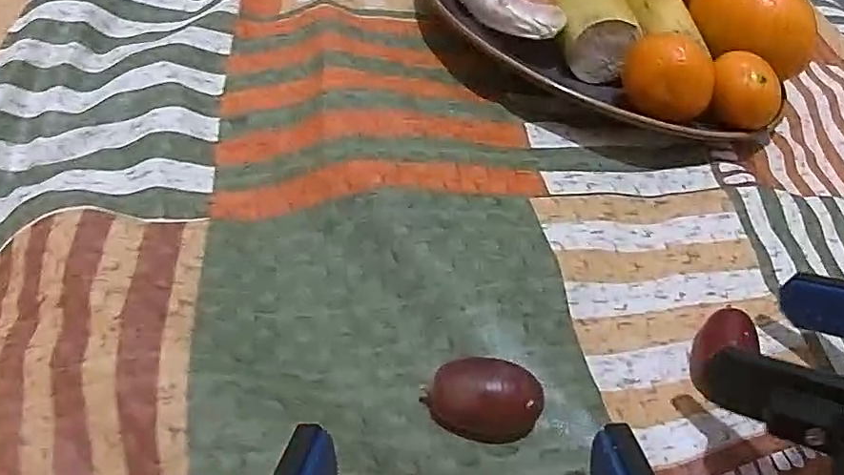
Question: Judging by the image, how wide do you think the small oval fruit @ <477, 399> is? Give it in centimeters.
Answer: 2.8

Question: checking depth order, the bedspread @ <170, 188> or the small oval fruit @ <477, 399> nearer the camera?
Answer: small oval fruit

